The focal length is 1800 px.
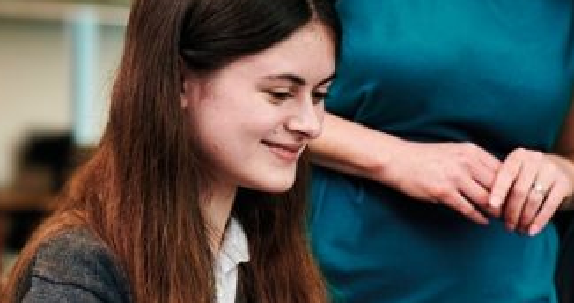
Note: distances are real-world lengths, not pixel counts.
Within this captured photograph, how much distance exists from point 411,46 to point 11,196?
3.45 meters

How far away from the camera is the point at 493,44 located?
204cm

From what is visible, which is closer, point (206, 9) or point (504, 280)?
point (206, 9)

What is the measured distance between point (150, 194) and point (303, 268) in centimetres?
25

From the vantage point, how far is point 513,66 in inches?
80.7

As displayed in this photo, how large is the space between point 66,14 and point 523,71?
11.1ft

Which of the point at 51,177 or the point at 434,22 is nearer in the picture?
the point at 434,22

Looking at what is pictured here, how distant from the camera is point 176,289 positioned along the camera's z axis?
1.60 metres

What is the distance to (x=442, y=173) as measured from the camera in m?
1.94

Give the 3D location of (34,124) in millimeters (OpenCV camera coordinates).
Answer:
(-743, -80, 5364)

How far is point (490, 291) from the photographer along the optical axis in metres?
2.11

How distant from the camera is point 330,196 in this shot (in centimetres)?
209

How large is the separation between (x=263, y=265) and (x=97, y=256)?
0.90 feet

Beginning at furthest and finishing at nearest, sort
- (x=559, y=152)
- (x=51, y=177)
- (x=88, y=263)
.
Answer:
1. (x=51, y=177)
2. (x=559, y=152)
3. (x=88, y=263)

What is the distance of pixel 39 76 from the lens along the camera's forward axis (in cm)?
544

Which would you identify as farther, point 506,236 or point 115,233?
point 506,236

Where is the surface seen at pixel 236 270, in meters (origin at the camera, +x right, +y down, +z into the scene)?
(-0.05, 0.12, 1.76)

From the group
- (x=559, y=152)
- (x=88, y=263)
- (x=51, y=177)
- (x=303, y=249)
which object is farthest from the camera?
(x=51, y=177)

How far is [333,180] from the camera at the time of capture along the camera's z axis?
6.85ft

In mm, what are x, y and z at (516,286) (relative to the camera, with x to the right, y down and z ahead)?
(273, 160, 2127)

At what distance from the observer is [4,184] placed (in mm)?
5308

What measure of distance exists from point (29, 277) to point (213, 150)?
23 centimetres

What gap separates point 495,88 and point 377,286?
0.88ft
